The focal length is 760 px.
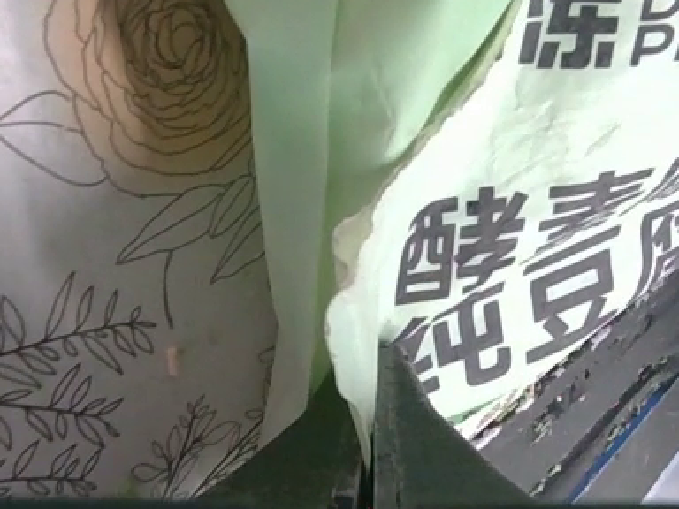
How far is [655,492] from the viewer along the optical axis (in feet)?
1.183

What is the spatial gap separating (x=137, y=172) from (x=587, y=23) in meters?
0.069

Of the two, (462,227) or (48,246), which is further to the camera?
(462,227)

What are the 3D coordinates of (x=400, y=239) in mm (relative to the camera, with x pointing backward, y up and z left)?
(-119, 2, -10)

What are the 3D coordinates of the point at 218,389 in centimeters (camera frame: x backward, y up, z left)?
(-12.6, -2.2, 2.0)

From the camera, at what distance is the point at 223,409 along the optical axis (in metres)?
0.128

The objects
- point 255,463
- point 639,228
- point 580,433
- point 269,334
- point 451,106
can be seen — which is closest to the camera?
point 255,463

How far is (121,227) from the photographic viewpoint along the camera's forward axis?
0.341 feet

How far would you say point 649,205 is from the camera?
15.0 centimetres

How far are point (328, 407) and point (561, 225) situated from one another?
60 millimetres

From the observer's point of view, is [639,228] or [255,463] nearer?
[255,463]

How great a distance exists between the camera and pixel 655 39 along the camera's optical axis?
0.381 ft

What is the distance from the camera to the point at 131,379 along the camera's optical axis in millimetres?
112

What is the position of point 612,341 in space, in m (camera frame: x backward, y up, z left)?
(-0.261, -0.031, -0.096)

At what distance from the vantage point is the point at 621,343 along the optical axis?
26.9cm

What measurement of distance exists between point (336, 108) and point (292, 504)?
0.049 m

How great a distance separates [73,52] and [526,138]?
2.69 inches

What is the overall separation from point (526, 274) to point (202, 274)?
0.208 feet

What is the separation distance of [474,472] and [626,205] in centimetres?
8.1

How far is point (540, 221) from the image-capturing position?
13.6 centimetres

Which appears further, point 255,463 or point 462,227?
point 462,227

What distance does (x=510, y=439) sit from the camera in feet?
0.713

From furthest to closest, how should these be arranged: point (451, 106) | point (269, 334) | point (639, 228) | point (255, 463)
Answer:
point (639, 228)
point (269, 334)
point (451, 106)
point (255, 463)
